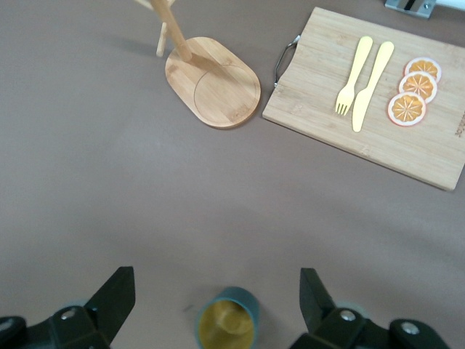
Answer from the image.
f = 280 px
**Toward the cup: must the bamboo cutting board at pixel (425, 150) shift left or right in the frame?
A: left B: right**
A

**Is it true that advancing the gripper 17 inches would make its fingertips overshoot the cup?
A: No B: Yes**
B

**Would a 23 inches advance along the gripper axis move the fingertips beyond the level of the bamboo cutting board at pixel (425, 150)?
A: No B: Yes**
B

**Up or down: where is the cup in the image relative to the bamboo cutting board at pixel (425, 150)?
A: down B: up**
A

